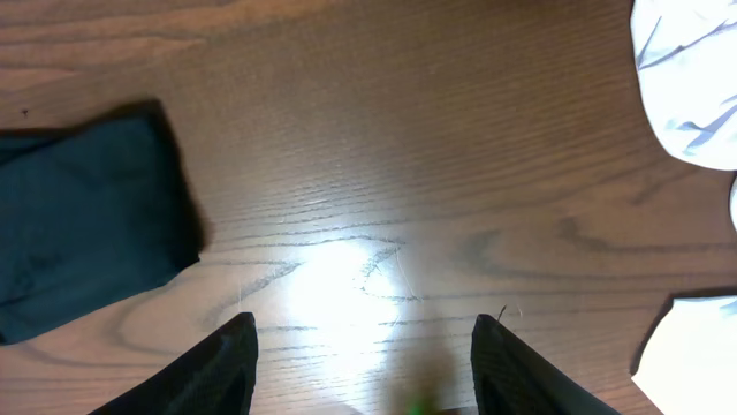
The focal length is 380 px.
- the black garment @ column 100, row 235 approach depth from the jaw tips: 17 cm
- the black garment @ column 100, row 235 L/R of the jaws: left
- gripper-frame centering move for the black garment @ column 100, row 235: left 20 cm and down 6 cm
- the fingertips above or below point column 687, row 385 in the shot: above
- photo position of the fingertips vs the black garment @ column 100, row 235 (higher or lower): lower
